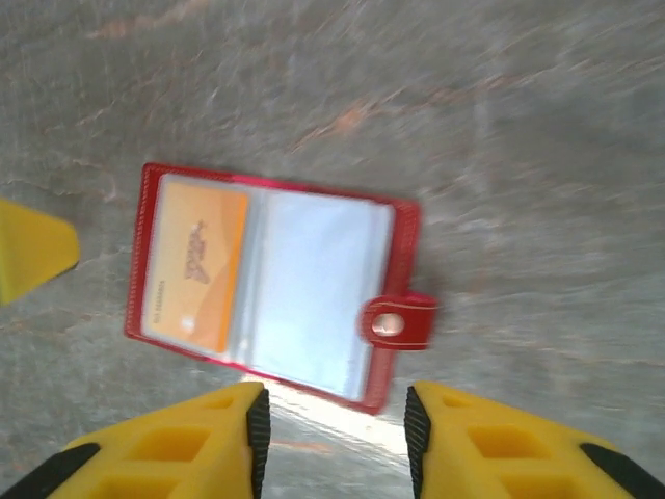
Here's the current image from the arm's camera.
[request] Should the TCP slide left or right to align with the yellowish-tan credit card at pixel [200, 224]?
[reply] left
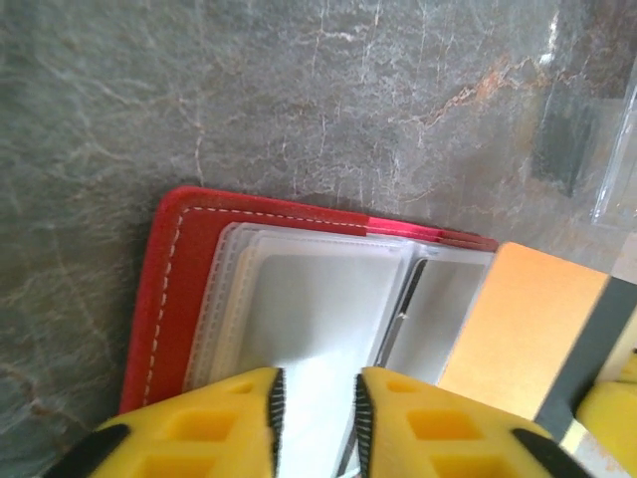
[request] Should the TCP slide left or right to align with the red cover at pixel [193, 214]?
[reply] left
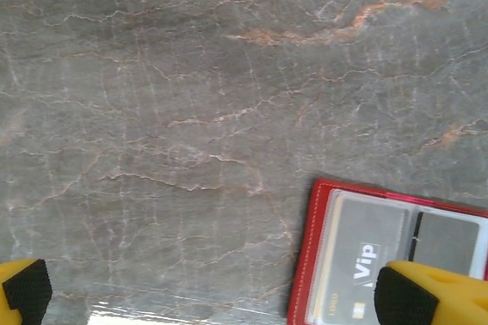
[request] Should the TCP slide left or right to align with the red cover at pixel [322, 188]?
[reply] right
